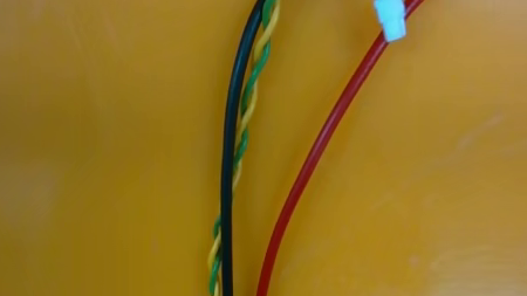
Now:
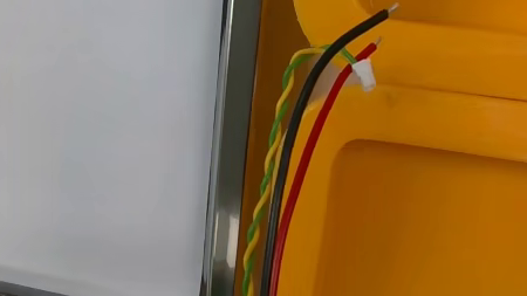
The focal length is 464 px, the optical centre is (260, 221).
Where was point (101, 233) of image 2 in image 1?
out of view
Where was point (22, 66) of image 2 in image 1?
out of view
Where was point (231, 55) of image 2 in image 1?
out of view
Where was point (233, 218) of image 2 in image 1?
out of view
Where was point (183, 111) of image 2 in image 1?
out of view
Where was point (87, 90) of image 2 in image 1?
out of view
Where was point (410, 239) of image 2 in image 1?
out of view
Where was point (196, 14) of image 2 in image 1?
out of view
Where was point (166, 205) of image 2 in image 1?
out of view
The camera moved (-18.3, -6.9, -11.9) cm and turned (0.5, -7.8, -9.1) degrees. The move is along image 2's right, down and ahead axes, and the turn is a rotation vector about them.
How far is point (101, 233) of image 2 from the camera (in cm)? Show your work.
Match in image 1: out of view, so can't triangulate
Depth by eye ≈ 22.8 cm
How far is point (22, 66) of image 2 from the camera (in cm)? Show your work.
Match in image 1: out of view, so can't triangulate
Depth by eye ≈ 20.6 cm
